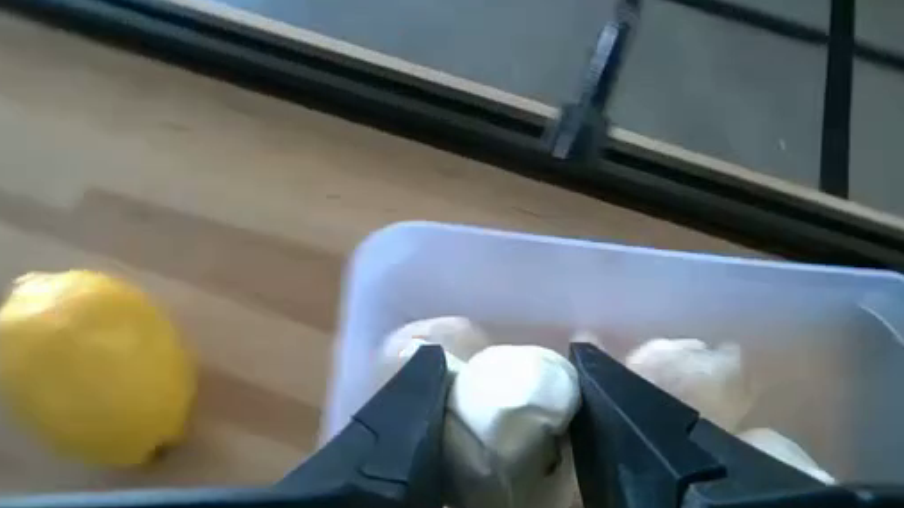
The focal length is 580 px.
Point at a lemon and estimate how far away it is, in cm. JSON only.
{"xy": [95, 376], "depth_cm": 17.0}
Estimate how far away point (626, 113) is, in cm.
140.8
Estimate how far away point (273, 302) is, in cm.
22.7
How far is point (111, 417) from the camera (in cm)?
17.1
